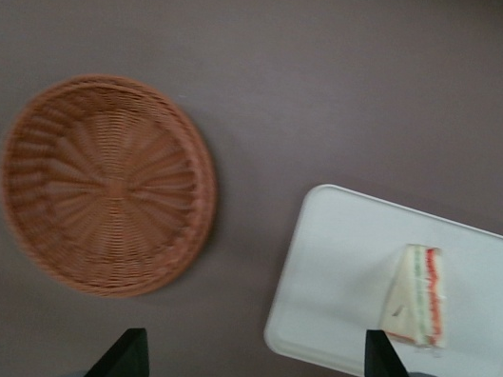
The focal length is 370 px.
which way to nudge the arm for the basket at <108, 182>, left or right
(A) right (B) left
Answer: (B) left
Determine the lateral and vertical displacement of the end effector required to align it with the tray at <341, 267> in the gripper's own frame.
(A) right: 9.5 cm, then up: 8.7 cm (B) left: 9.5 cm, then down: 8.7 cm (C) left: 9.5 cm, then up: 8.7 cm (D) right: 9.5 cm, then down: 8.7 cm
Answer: (D) right: 9.5 cm, then down: 8.7 cm
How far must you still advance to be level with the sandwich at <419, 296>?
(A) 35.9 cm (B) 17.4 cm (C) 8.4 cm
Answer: (A) 35.9 cm
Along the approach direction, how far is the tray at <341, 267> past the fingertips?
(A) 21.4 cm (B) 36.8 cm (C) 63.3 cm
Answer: (B) 36.8 cm
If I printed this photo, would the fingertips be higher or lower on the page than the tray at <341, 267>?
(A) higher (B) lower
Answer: (B) lower
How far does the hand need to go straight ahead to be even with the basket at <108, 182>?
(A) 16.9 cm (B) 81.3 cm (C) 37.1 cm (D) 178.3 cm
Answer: (C) 37.1 cm
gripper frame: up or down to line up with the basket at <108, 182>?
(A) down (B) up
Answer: (B) up
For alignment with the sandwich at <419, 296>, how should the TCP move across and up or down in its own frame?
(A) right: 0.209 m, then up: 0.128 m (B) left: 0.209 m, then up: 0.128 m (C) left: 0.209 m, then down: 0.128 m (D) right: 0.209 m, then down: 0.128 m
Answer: (D) right: 0.209 m, then down: 0.128 m
